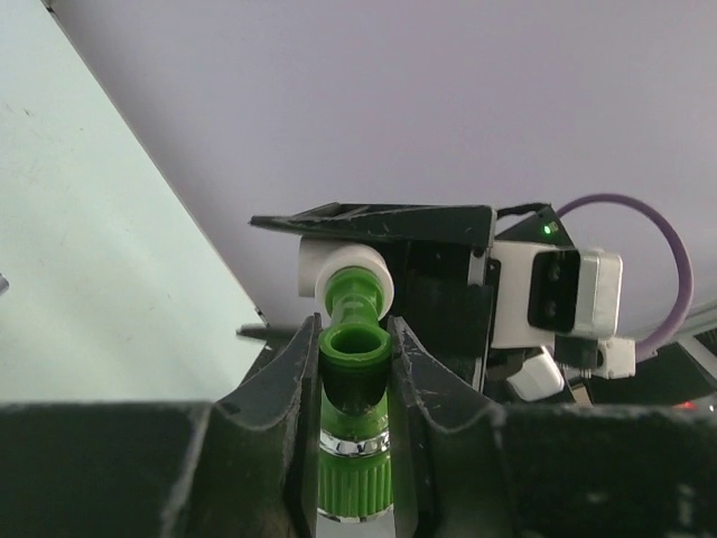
<question>depth from camera for the surface at x=408, y=367
Measure in inches.</question>
<answer>4.1</answer>
<question>Distance of the surface at x=71, y=398 from the lens (inches)?</question>
<answer>17.4</answer>
<question>Find the depth of the surface at x=84, y=101. Measure in inches.</question>
<answer>25.5</answer>
<question>Work out how far the surface at x=366, y=195 is from the camera's viewpoint. Measure in inches.</question>
<answer>30.7</answer>
<question>How far into the scene is the surface at x=220, y=247, counting from the camera (inches)?</question>
<answer>33.3</answer>
<question>When you look at this photo, can you tell me which of the two, the surface at x=580, y=265 or the surface at x=389, y=483, is positioned farther away from the camera that took it?</question>
<answer>surface at x=580, y=265</answer>
